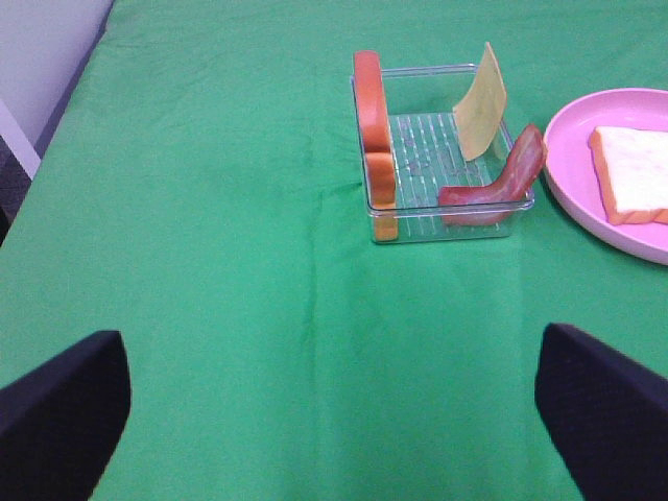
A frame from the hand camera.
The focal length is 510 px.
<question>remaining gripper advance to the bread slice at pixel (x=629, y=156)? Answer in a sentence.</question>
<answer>The forward offset of the bread slice at pixel (x=629, y=156) from the gripper's fingertips along the gripper's pointing direction is 34.7 centimetres.</answer>
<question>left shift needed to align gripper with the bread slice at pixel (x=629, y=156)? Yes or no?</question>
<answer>No</answer>
